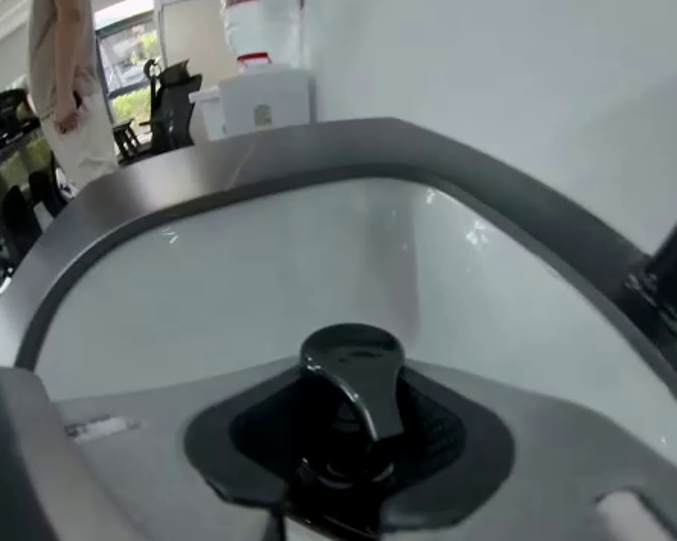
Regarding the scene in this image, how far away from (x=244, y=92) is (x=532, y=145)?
0.695 metres

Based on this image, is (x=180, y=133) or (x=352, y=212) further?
(x=180, y=133)

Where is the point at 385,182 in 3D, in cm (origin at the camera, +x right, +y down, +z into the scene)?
(3.8, -7.2, 17.6)

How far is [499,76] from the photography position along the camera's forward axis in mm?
151

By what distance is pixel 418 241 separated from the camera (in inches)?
7.05

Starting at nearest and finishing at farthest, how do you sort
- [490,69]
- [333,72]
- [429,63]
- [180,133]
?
[490,69] → [429,63] → [333,72] → [180,133]

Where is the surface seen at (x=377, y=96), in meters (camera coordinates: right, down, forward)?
(0.068, -0.315, 0.346)

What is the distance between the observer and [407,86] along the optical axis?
0.270 meters

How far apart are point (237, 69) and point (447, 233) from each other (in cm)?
79.1

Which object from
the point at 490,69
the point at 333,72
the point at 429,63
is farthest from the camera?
the point at 333,72

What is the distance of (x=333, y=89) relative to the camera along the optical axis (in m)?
0.479

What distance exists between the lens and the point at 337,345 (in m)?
0.097

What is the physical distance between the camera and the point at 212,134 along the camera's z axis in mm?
1094

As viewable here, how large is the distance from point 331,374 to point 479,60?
31.0 cm

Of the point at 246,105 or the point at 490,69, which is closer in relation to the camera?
the point at 490,69

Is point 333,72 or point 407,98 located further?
point 333,72

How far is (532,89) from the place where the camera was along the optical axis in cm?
12.9

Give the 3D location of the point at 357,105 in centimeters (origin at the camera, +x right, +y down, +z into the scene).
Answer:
(3.7, -34.8, 41.4)

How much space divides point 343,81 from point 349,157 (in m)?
0.410

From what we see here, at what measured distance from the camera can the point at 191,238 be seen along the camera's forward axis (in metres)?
0.144

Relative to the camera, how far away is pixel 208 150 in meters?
0.227

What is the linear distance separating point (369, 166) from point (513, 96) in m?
0.168

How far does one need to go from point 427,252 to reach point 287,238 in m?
0.109
